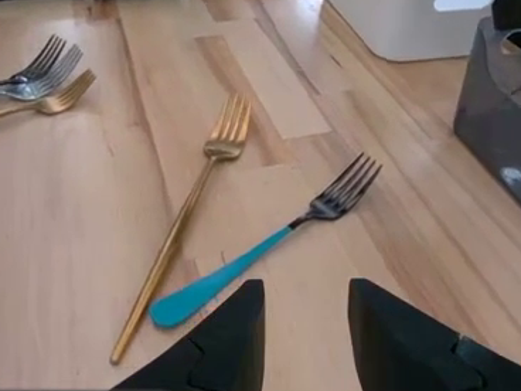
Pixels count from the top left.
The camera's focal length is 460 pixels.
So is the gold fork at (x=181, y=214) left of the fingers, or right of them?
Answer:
Left
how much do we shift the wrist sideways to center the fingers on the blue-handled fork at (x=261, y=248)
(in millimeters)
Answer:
Left by 16 millimeters
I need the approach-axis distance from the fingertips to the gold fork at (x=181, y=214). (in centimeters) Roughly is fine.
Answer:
17 centimeters
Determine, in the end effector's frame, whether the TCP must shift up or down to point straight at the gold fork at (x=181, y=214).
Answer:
Down
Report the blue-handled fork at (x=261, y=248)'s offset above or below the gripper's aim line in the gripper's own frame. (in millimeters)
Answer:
Down by 57 millimeters
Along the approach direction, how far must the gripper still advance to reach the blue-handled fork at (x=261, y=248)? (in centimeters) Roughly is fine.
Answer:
15 centimeters
